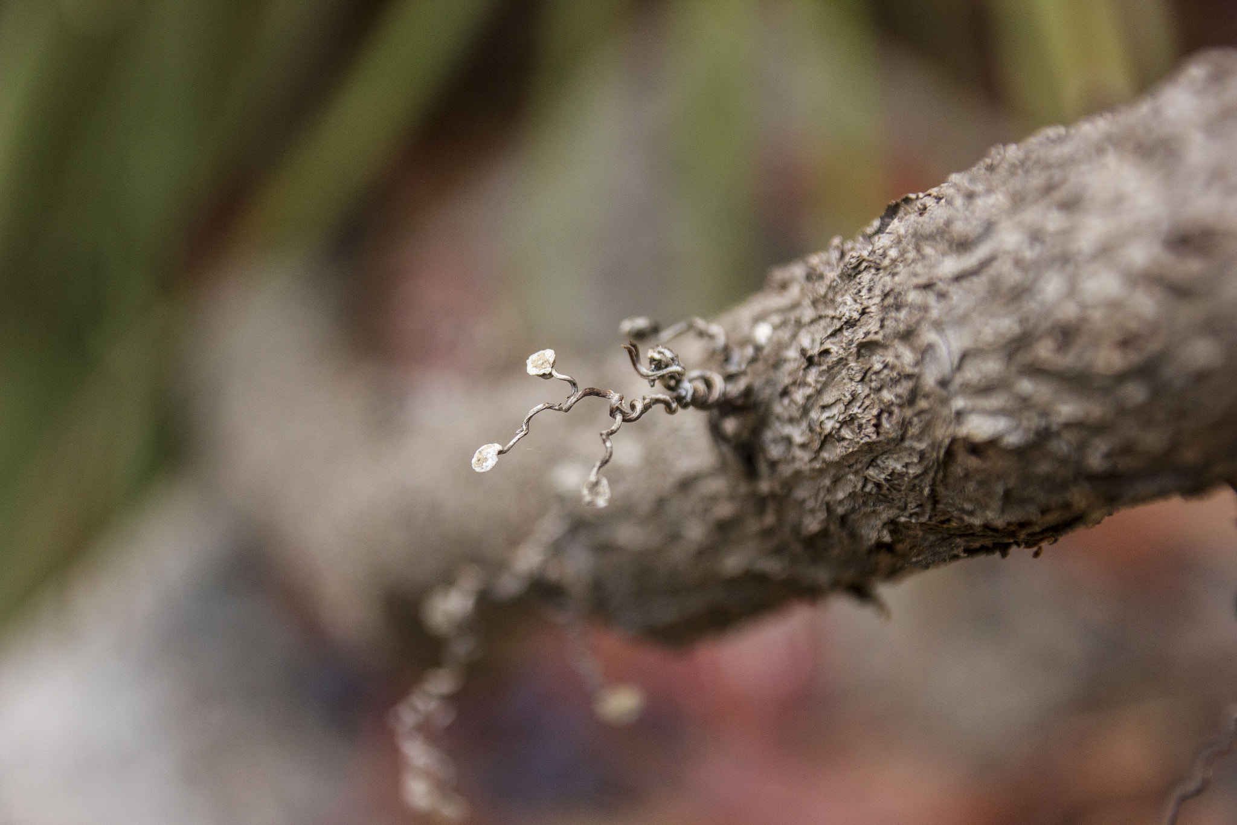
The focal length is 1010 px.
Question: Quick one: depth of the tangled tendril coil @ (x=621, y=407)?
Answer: About 9.4 centimetres

